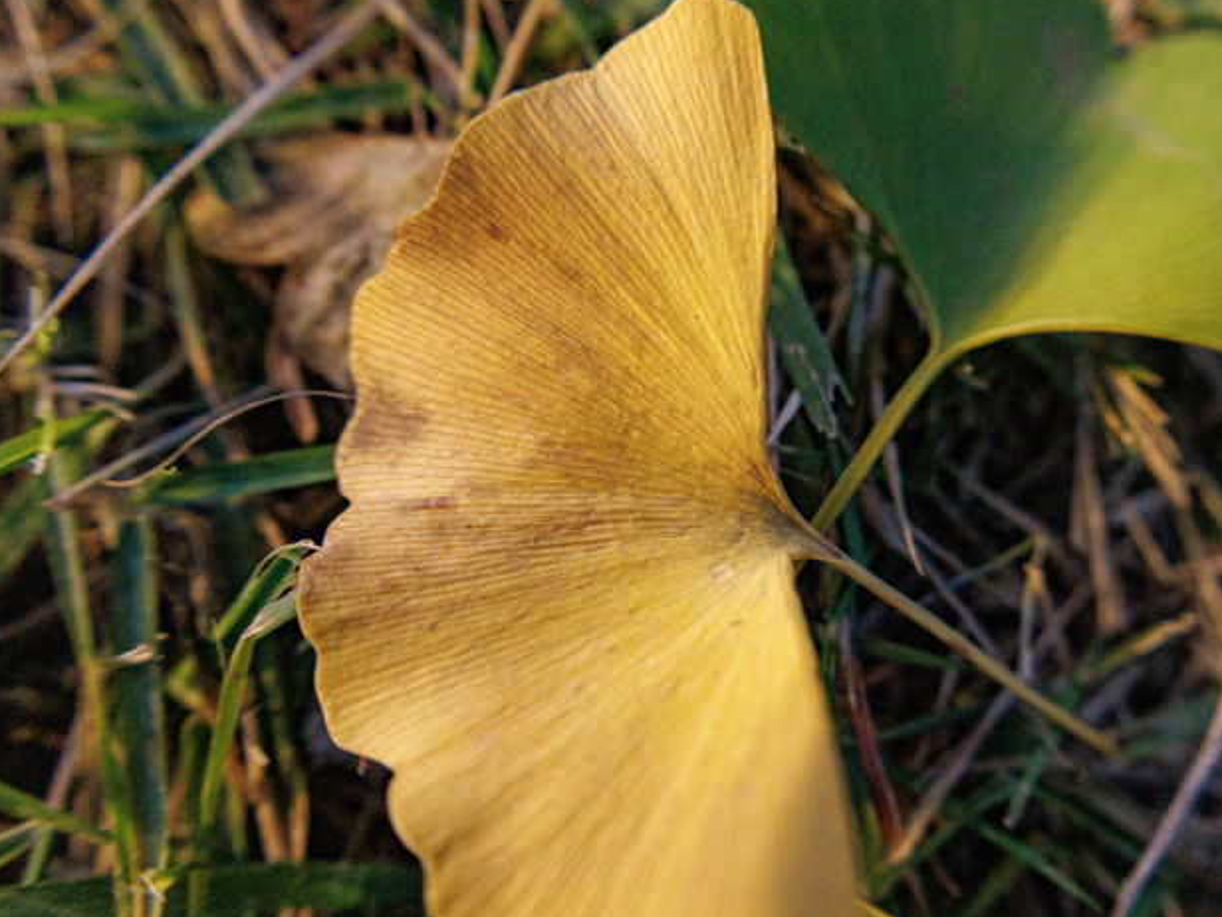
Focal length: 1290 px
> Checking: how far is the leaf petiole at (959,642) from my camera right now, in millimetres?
83 millimetres
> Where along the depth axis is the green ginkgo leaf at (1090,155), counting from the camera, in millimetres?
92 millimetres
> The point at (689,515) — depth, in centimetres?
7.3 centimetres
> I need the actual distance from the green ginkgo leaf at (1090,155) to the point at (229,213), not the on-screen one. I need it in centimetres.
6.4 centimetres
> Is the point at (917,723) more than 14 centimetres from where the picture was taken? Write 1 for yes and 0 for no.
0
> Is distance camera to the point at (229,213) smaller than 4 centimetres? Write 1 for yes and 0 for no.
0
